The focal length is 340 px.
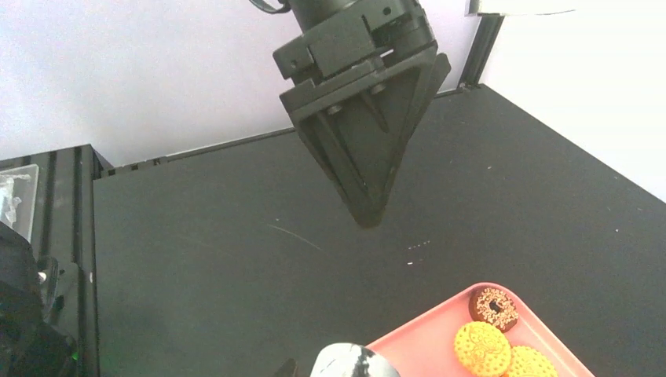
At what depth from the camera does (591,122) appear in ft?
1.83

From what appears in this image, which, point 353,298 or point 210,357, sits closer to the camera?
point 210,357

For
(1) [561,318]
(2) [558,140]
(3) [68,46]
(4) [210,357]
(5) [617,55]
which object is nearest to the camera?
(4) [210,357]

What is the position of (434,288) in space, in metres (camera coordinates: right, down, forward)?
(0.113, 0.106, 0.362)

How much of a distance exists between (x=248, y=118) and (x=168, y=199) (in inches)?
8.20

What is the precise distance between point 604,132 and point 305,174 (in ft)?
1.61

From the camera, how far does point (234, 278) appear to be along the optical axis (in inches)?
13.95

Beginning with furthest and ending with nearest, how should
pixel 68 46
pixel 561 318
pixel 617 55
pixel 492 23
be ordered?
pixel 492 23, pixel 617 55, pixel 68 46, pixel 561 318

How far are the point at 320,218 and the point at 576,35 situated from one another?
1.687 ft

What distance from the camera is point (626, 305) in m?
0.36

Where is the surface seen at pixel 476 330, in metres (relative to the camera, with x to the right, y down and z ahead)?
(0.137, 0.131, 0.315)

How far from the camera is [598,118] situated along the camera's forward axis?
0.55m

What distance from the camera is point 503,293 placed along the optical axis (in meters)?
0.34

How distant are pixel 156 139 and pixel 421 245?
16.59 inches

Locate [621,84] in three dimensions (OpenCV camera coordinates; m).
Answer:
(0.442, -0.159, 0.508)

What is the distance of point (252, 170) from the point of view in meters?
0.47

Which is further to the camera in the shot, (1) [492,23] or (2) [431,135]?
(1) [492,23]

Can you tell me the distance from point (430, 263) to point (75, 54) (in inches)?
19.25

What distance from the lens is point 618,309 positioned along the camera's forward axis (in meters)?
0.36

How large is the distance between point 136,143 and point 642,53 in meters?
0.75

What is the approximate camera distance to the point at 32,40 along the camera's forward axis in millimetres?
382

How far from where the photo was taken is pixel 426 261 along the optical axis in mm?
385

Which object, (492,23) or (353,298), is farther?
(492,23)
